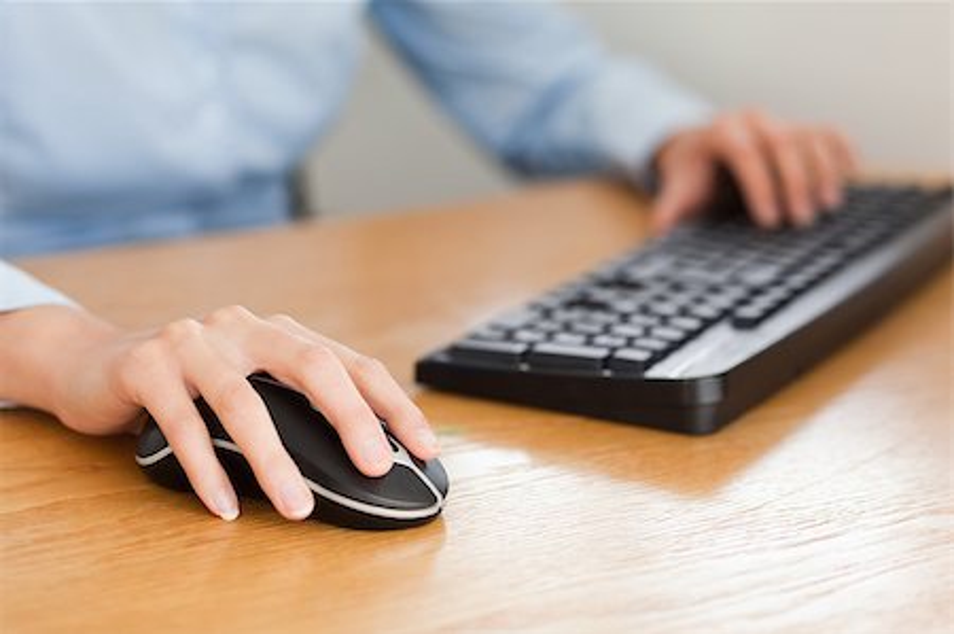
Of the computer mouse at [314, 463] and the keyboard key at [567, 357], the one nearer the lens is the computer mouse.
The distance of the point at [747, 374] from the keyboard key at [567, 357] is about 7.0 cm.
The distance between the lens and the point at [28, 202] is 125.2 cm.
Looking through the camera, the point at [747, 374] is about 85.5 cm away.
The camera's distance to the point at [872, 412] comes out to 86.6 cm.
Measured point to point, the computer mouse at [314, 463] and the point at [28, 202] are 55.6 cm apart.
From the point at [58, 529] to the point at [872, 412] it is 31.9 cm.
